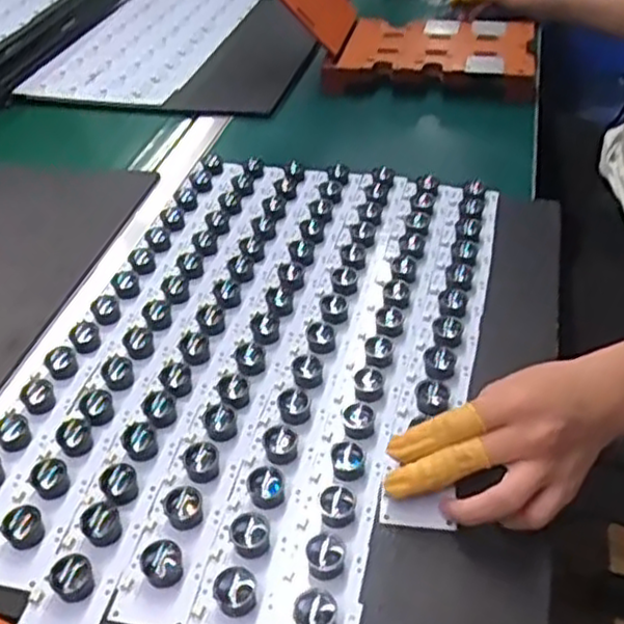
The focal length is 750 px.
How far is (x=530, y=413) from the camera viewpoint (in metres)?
0.43

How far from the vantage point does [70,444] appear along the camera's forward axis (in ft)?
1.59

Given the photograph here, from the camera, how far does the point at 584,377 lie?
0.47 metres

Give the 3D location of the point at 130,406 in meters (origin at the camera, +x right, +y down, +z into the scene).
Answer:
(-0.126, 0.065, 0.522)

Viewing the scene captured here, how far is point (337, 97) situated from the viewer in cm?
91.1

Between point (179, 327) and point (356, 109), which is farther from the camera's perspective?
point (356, 109)

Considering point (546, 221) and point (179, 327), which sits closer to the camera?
point (179, 327)

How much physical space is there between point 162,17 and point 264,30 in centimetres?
16.4

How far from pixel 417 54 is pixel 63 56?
50.4 cm

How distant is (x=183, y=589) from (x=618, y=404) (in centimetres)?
28.1

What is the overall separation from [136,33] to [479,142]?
0.56m

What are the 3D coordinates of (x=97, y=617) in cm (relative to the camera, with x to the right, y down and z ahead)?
(-11.6, 16.4, 41.0)

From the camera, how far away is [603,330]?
1.00m

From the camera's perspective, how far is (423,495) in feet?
1.49

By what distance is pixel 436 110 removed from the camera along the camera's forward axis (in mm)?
848

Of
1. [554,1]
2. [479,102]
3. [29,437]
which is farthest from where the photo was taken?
[554,1]

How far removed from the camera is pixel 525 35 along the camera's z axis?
90.4 centimetres

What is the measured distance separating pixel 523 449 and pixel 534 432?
11mm

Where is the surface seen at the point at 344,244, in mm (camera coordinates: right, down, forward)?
(28, -58, 646)

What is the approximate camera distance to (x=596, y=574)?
3.190 ft

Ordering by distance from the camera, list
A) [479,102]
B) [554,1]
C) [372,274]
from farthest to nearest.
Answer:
[554,1]
[479,102]
[372,274]

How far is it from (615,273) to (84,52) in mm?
780

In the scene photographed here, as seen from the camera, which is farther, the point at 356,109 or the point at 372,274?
the point at 356,109
